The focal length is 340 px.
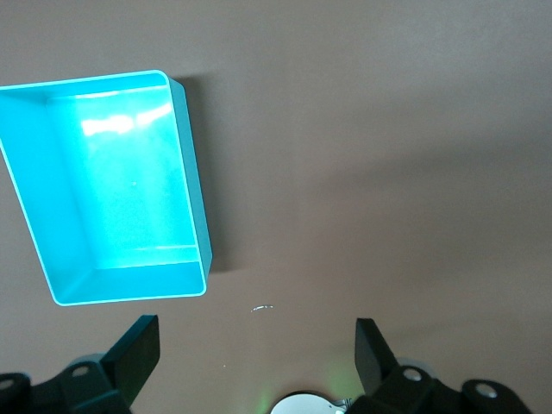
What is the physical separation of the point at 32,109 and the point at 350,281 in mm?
586

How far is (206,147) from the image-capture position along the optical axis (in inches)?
21.28

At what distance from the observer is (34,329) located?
0.652 metres

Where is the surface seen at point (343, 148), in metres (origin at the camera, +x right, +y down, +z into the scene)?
(0.105, -0.100, 0.540)

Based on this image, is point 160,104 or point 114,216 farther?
point 114,216

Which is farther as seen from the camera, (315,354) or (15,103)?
(315,354)

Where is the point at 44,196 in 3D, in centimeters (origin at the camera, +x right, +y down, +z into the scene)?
(-35.9, -2.2, 50.7)

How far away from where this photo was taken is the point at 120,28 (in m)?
0.487

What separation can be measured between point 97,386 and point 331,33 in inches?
20.30

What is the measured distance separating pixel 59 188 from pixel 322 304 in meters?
0.497

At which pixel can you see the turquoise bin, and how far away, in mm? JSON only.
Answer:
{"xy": [196, 181], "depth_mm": 527}

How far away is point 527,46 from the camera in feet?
1.611

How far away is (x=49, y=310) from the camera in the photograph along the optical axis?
63.8cm

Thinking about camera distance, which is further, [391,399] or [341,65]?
[341,65]

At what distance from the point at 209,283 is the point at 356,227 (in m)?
0.287

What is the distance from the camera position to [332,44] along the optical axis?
1.615ft

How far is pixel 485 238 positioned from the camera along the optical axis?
58.6 cm

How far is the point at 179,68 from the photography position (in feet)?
1.654
